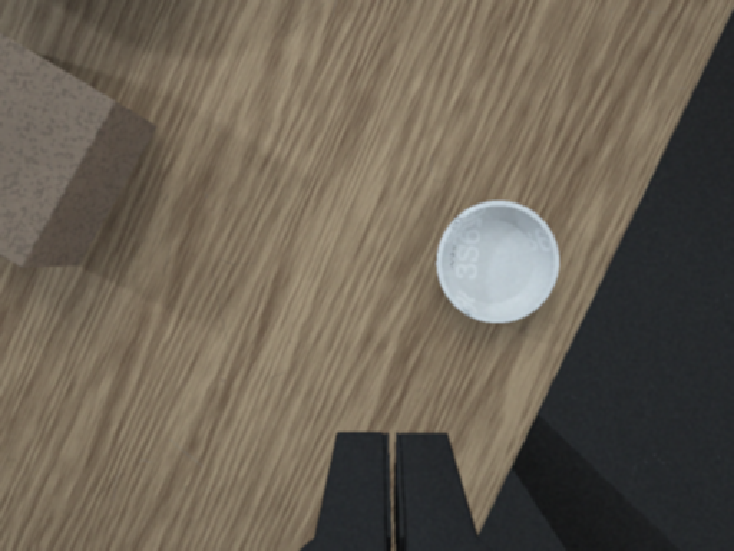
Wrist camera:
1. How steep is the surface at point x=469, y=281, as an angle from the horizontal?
~0 degrees.
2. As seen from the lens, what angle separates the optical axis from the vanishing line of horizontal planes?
~88 degrees.
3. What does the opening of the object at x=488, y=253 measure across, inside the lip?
~54 millimeters.
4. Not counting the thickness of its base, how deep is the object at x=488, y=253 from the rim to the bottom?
~12 millimeters.
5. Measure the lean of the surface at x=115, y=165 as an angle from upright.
~0 degrees.
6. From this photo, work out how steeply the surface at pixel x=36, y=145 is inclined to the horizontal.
~0 degrees.
